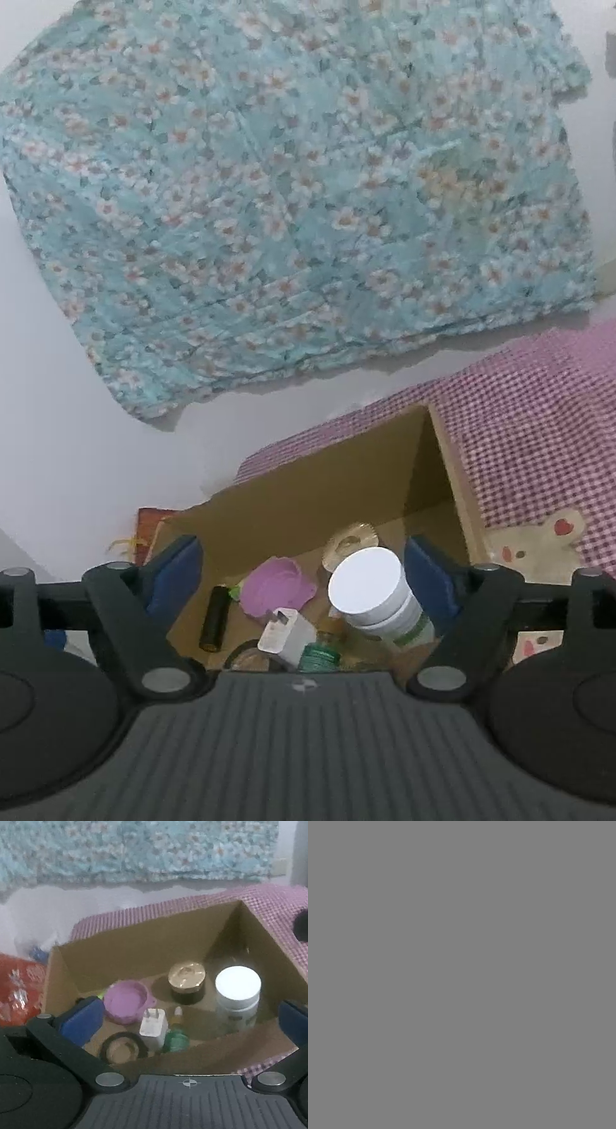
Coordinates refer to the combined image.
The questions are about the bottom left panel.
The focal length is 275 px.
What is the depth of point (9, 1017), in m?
0.64
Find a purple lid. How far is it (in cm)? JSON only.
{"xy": [126, 1000], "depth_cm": 40.8}
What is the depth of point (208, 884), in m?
1.14
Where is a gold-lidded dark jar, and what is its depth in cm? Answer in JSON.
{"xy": [187, 979], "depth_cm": 39.4}
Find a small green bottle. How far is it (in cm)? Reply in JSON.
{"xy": [176, 1037], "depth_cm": 33.3}
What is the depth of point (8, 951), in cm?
98.6
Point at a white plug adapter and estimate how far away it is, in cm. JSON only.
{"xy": [154, 1028], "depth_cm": 32.9}
